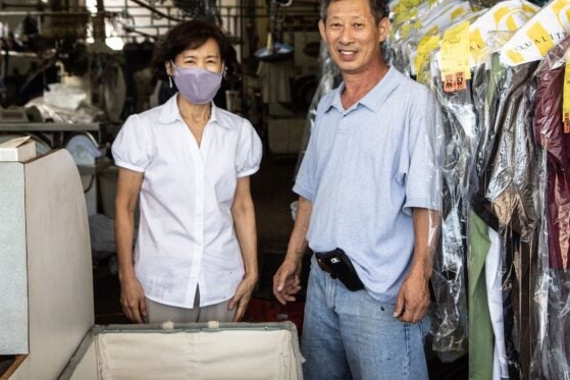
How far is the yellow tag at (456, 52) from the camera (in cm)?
181.4
